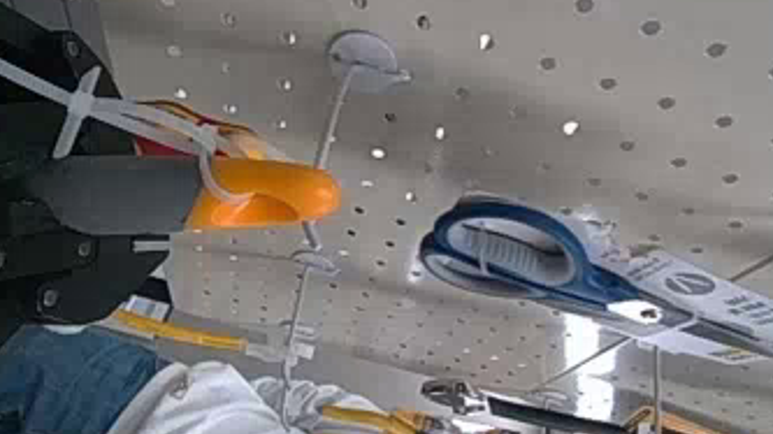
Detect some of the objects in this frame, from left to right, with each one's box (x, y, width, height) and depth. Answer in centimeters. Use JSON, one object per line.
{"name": "yellow handled tool", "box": [114, 309, 134, 44], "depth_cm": 35.3}
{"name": "metal pegboard hook", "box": [279, 32, 132, 397], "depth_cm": 23.9}
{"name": "blue handled scissors", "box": [420, 197, 272, 137], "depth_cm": 20.1}

